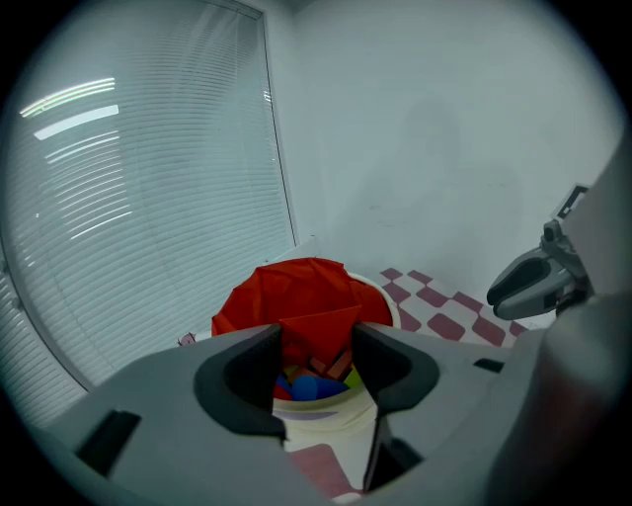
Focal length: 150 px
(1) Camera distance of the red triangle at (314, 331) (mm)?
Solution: about 91 millimeters
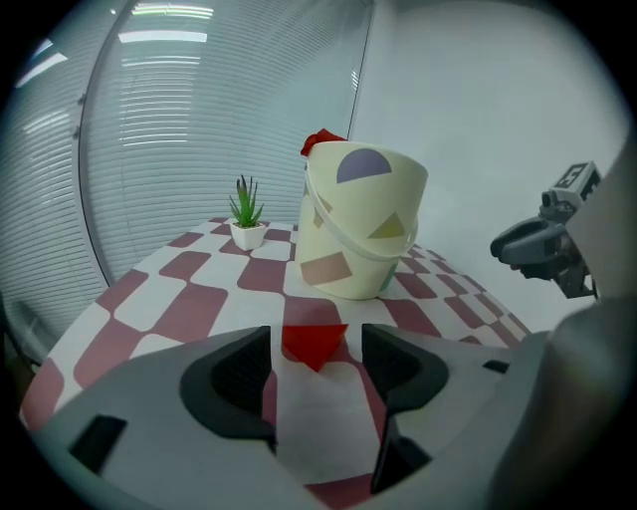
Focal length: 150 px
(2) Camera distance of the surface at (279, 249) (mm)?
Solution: about 303 millimeters
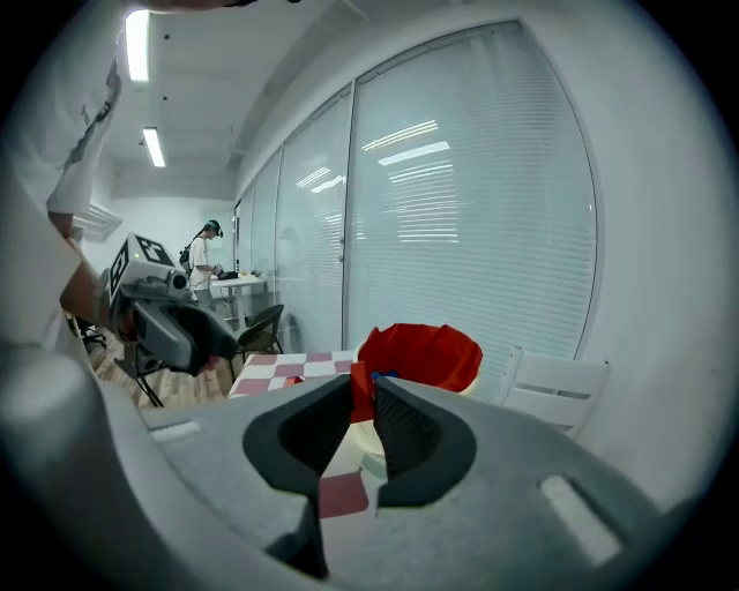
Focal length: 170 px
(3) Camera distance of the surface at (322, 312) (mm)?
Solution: about 1228 millimeters
